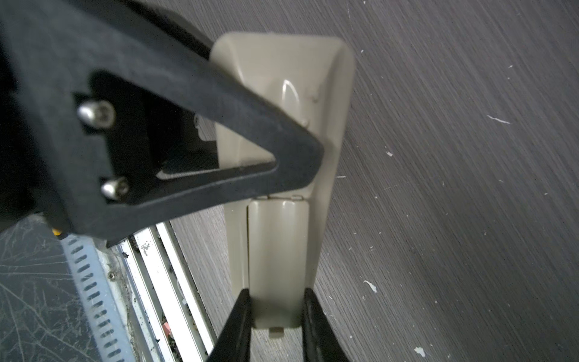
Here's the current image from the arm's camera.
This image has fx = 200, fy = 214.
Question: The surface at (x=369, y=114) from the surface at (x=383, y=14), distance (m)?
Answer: 0.110 metres

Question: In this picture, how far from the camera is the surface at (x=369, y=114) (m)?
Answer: 0.228 metres

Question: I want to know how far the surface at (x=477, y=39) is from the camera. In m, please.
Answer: 0.222 metres

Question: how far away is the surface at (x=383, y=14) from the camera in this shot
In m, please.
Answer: 0.233 metres

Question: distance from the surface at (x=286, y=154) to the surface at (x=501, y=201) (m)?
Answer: 0.273 metres

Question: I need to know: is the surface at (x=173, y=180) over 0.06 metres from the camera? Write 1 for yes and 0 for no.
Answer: 1

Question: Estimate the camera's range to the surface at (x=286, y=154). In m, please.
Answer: 0.064 metres

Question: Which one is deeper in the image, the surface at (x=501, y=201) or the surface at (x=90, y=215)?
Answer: the surface at (x=501, y=201)

